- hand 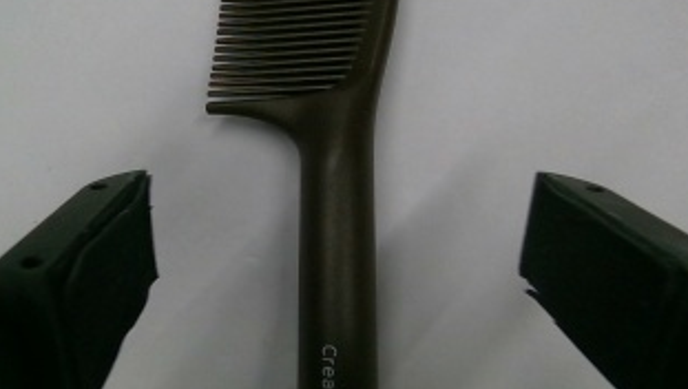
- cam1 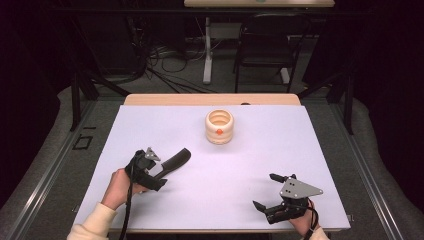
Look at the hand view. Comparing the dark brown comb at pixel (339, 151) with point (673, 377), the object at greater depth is the dark brown comb at pixel (339, 151).
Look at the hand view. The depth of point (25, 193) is 12.8 centimetres.
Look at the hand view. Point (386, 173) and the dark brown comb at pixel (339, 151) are 1.8 centimetres apart.
